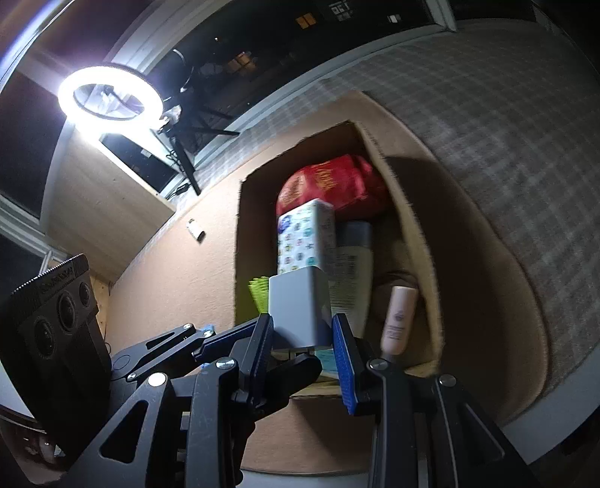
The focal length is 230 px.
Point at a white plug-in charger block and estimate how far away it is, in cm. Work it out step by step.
Location: (299, 294)
Edges: (268, 311), (330, 306)
Span in the image = sqrt((330 - 268)^2 + (311 - 306)^2) = 62 px
Physical span: about 3.6 cm
Distance = focal length * physical span / span in the image = 230 * 3.6 / 62 = 13.4 cm
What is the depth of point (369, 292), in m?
0.189
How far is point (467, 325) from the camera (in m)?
0.154
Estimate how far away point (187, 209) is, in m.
0.513
